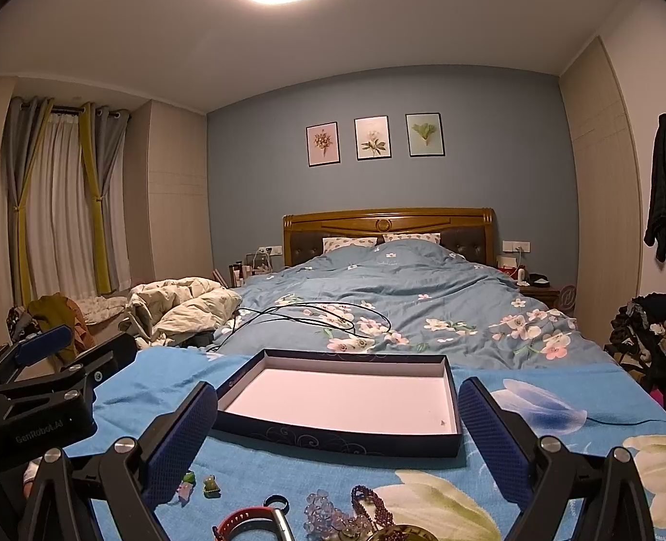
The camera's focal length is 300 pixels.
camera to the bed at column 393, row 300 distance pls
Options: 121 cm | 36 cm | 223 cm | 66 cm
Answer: 121 cm
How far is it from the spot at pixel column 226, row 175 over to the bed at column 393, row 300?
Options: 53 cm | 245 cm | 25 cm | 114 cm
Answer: 245 cm
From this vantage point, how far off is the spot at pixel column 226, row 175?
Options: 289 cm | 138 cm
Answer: 289 cm
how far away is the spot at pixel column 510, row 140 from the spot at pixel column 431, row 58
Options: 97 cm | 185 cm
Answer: 97 cm
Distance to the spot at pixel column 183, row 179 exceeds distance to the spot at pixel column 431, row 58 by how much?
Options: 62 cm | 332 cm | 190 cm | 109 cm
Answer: 62 cm
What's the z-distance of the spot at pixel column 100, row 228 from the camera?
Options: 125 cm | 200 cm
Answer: 200 cm
